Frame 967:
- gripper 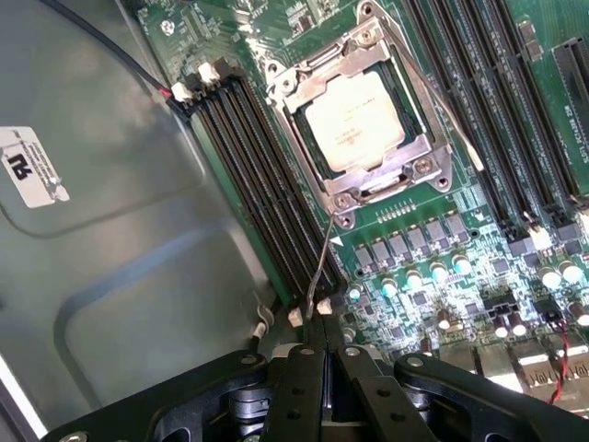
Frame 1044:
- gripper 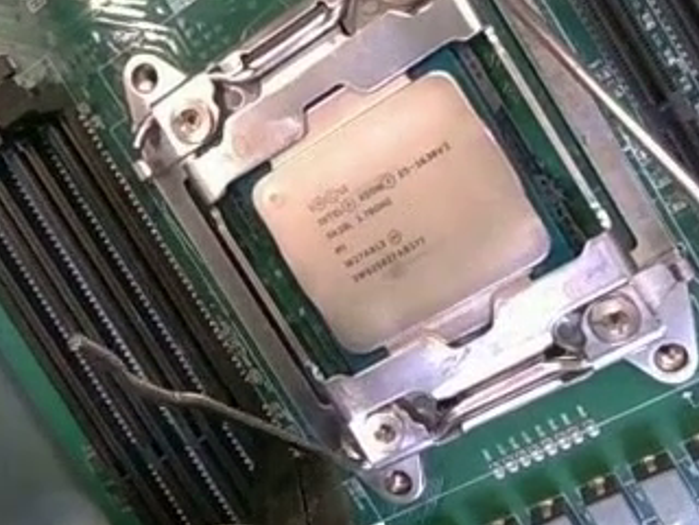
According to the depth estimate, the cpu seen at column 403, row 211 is 15.7 cm from the camera.
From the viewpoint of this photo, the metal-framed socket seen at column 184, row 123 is 16.1 cm away.
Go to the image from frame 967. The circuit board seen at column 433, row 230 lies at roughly 19.1 cm from the camera.
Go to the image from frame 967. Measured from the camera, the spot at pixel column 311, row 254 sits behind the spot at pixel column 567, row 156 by 5.1 cm.
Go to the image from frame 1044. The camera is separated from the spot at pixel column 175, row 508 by 18.6 cm.
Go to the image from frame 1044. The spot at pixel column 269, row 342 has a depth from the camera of 17.3 cm.
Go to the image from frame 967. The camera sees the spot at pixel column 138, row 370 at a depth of 14.0 cm.
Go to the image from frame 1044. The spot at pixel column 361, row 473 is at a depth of 17.7 cm.
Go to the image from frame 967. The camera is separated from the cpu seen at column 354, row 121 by 18.7 cm.
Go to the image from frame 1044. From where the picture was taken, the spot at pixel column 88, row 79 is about 16.7 cm away.
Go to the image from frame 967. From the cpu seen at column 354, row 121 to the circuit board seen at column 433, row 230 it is 7.1 cm.
